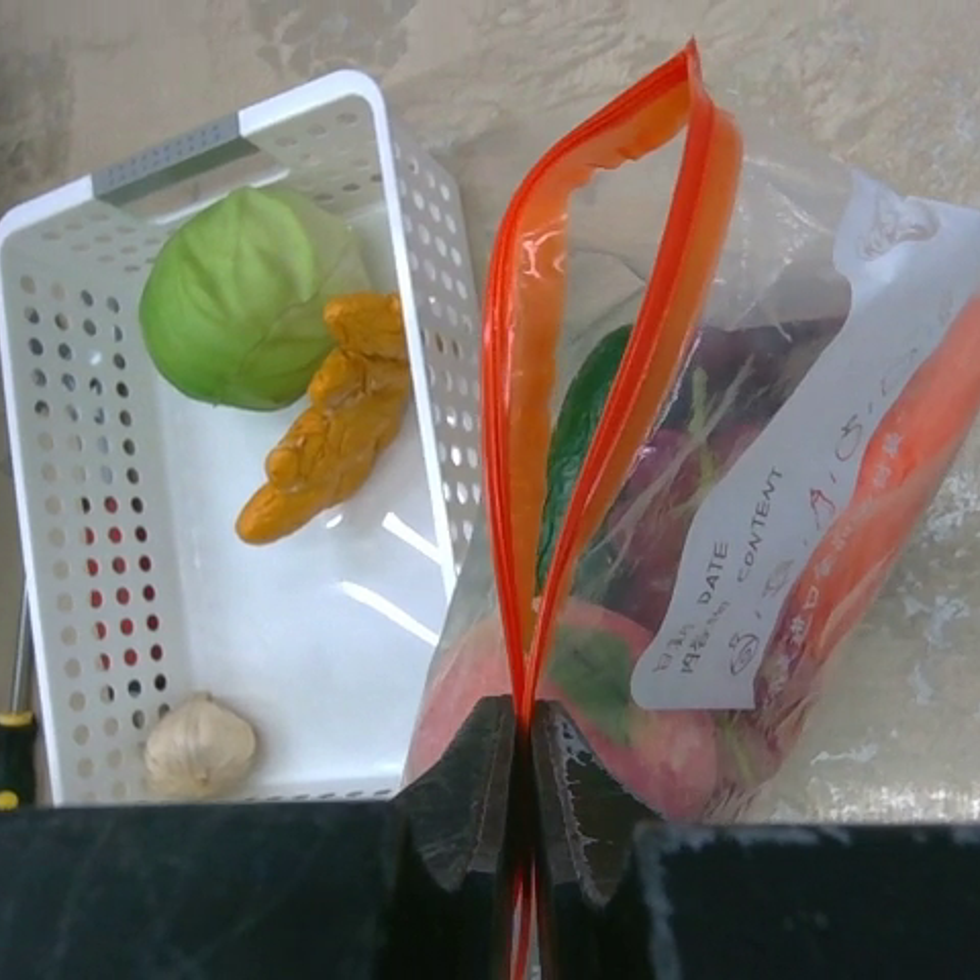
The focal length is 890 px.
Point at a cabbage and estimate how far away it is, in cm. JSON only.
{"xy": [260, 256], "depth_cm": 34.5}
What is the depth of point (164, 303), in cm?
35.0
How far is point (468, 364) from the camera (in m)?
0.371
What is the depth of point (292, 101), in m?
0.339
